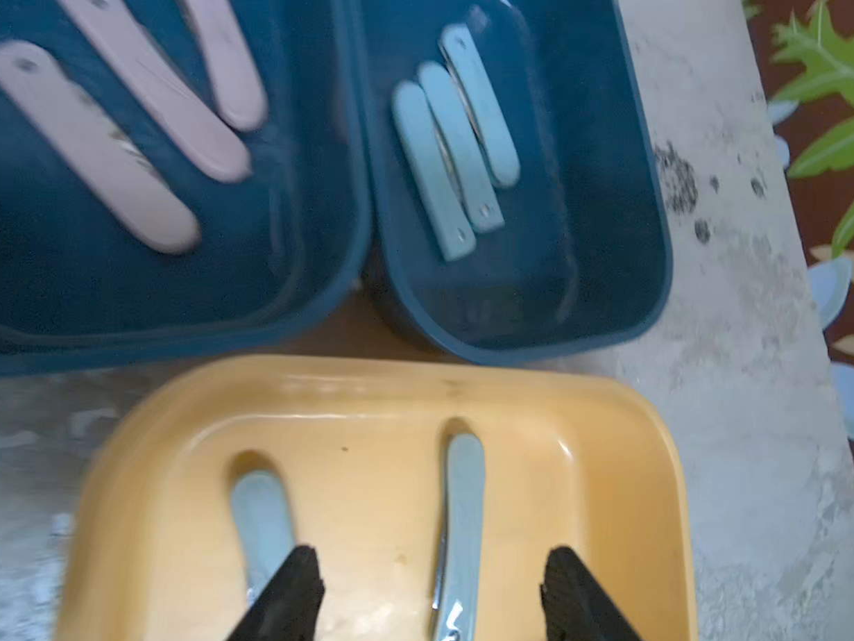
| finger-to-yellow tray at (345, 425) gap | 13.5 cm |
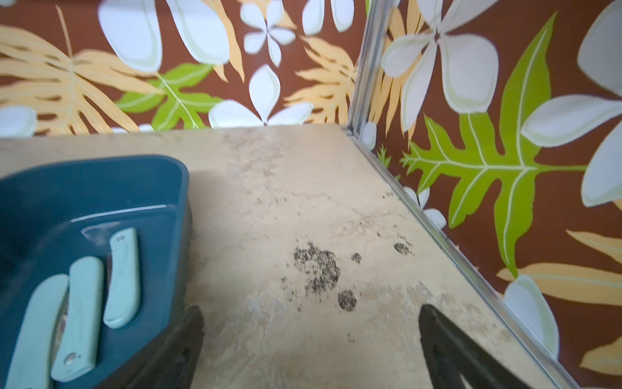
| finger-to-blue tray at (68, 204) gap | 29.4 cm |
